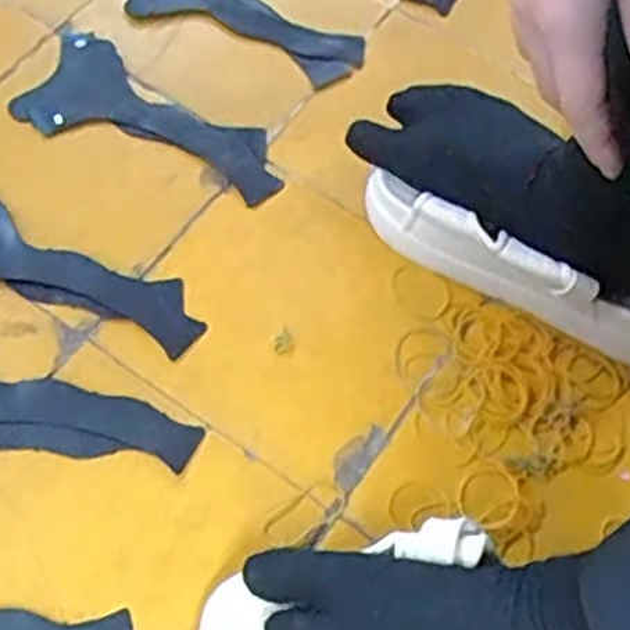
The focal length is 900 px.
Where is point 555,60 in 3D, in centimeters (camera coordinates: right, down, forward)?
(10.1, -10.7, 40.0)

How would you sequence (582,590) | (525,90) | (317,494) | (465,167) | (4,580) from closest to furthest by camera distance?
1. (582,590)
2. (4,580)
3. (317,494)
4. (465,167)
5. (525,90)

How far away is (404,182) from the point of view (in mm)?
633

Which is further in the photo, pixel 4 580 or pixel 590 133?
pixel 4 580

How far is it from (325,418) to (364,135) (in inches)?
8.00

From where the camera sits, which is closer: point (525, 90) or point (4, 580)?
point (4, 580)

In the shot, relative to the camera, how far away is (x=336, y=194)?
0.67 m

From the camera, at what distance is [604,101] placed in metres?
0.41

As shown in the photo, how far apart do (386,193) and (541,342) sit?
14.8 cm

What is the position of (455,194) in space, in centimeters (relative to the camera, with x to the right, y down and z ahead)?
(9.4, -8.0, 62.6)

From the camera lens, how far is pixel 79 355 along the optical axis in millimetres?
574

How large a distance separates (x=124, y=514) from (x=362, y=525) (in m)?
0.15

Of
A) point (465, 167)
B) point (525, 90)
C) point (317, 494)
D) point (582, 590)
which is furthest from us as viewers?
point (525, 90)

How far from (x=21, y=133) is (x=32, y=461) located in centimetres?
25.6

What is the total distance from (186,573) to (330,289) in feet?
0.72

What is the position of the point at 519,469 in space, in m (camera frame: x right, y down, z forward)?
(0.131, 0.100, 0.586)

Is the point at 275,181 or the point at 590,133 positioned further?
the point at 275,181

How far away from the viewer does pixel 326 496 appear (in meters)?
0.56

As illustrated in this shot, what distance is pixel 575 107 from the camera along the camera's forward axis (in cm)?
41.3

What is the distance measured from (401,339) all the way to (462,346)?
0.04m

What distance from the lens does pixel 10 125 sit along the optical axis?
0.66 m

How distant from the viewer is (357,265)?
0.64 metres

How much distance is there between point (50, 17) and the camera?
710mm
